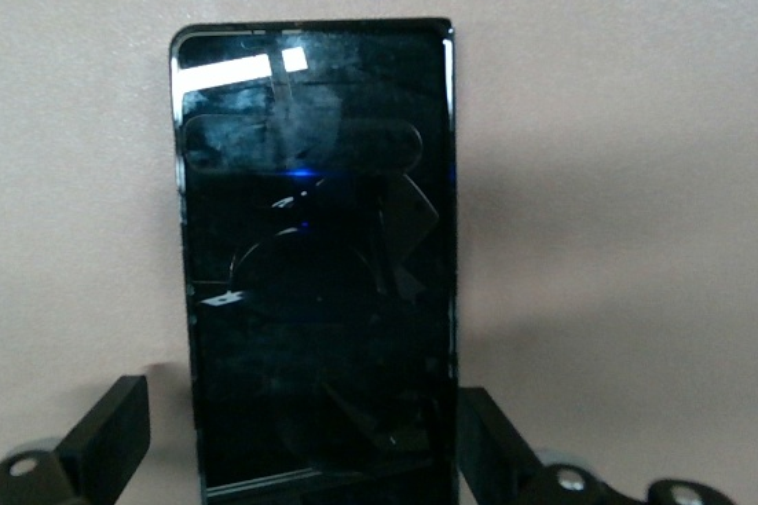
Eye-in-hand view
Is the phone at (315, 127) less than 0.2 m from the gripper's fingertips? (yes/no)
Yes.
